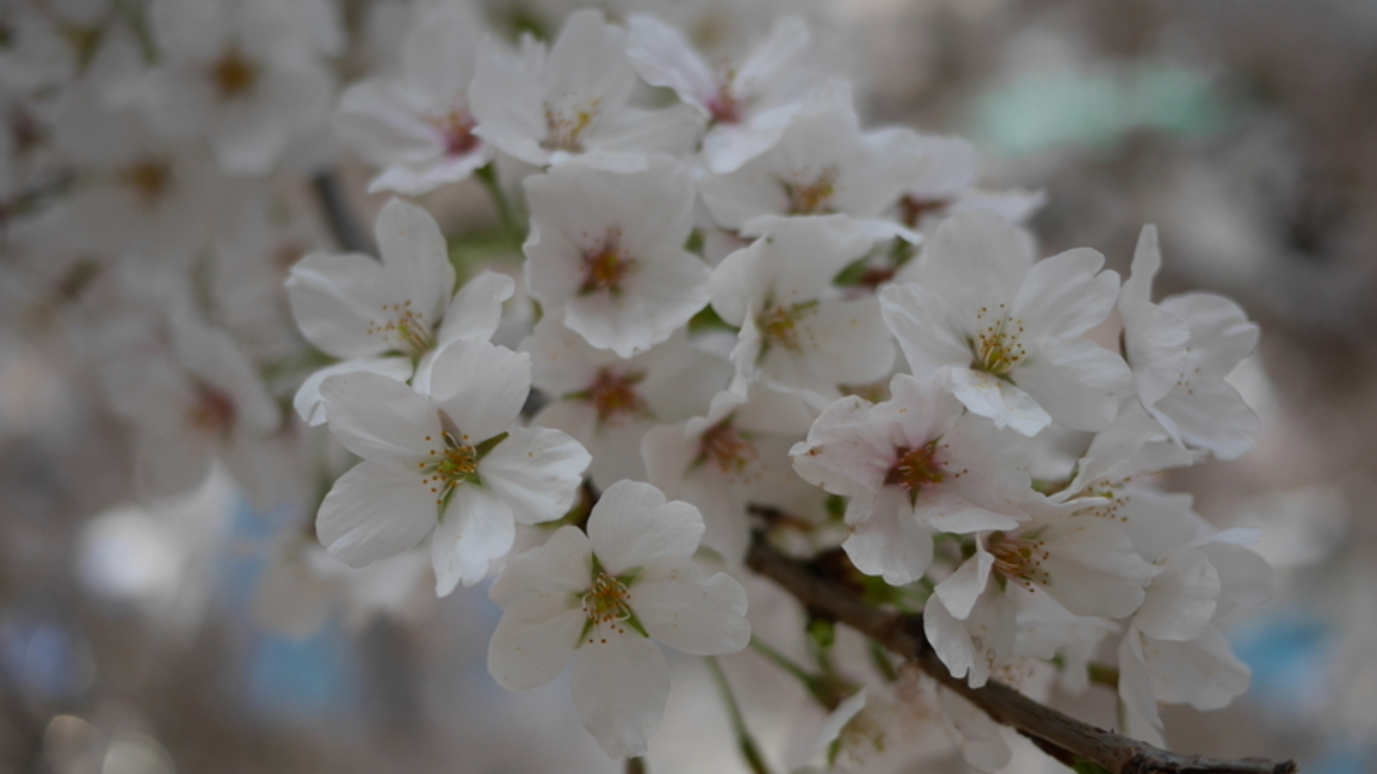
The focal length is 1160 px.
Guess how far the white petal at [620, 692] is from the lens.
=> ~0.149 m
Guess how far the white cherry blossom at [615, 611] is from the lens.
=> ~0.150 m
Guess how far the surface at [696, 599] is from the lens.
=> ~0.146 m
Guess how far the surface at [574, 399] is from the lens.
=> ~0.163 m
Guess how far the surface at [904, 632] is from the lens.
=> ~0.155 m
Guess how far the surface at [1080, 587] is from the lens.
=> ~0.147 m
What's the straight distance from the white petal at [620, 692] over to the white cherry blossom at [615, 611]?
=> ~0.010 m
